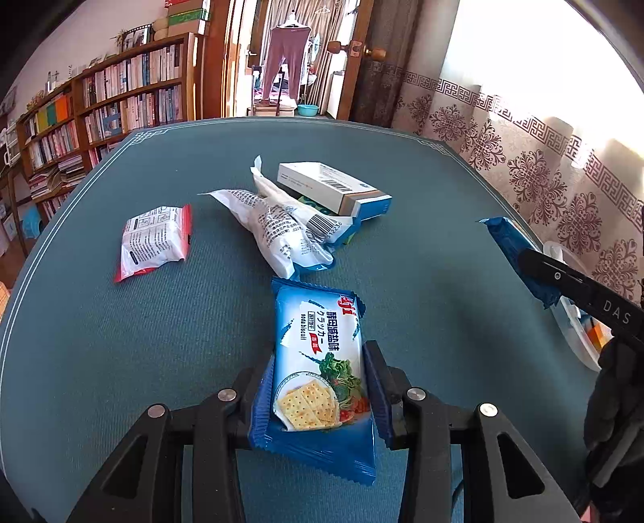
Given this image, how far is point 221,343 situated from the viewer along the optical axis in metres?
0.140

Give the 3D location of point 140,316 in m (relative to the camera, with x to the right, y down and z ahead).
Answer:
(-0.128, 0.023, 0.138)

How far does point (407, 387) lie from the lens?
0.262 feet

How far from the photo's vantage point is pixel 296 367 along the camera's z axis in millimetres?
102

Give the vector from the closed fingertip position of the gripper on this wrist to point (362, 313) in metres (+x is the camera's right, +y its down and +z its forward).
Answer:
(0.022, -0.017, 0.009)

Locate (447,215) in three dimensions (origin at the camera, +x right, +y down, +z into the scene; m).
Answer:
(0.156, -0.085, 0.278)

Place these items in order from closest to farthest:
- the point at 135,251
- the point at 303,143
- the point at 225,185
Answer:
the point at 135,251 → the point at 225,185 → the point at 303,143

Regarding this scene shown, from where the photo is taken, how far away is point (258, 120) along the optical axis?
0.399m

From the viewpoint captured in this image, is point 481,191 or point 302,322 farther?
point 481,191

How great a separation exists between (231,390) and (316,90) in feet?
14.890

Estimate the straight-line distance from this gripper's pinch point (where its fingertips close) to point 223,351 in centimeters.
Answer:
6.1

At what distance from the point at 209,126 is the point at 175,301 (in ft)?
1.308

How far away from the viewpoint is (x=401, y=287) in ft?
0.627

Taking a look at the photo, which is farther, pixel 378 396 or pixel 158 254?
pixel 158 254

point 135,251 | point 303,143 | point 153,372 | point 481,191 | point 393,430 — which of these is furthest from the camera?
point 481,191

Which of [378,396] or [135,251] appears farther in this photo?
[135,251]

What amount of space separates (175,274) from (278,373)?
0.403 feet

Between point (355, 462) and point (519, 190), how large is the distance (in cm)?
64.8

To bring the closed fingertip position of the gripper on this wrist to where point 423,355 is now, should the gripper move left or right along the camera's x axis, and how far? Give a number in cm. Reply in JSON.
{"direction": "right", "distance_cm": 6.8}

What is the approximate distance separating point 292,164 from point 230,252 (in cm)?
11.6

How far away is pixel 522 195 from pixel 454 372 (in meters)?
0.549

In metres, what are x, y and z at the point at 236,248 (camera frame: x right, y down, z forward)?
(-0.071, -0.028, 0.189)

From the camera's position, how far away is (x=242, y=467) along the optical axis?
0.320 ft

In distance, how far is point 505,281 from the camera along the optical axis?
8.73 inches

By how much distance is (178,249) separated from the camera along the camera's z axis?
6.18 inches

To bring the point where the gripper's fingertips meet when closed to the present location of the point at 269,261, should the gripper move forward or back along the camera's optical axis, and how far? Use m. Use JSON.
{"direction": "forward", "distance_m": 0.024}

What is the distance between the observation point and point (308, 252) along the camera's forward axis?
16.0 cm
